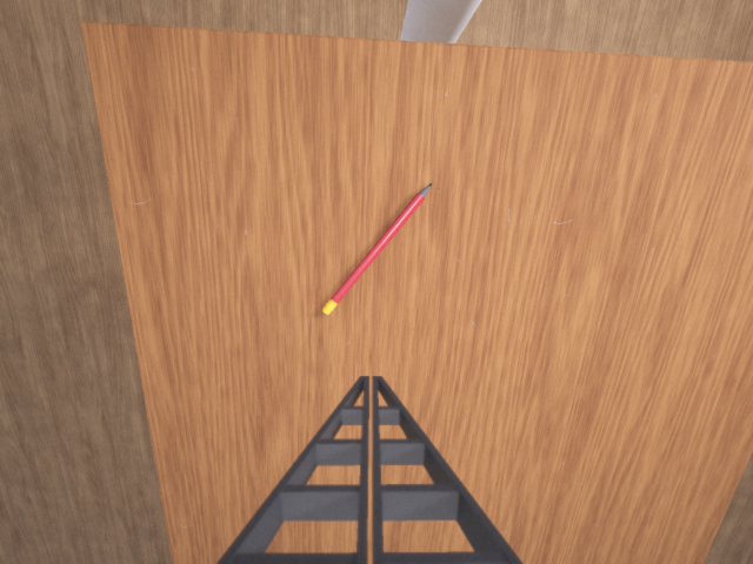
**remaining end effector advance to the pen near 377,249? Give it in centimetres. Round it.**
~19 cm

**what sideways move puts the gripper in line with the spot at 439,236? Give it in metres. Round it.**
right: 0.06 m

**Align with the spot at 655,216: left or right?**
right

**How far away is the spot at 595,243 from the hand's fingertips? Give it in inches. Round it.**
~11 in

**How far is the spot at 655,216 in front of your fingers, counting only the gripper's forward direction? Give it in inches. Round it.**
~8 in

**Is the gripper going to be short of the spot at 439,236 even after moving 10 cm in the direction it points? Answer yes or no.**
yes

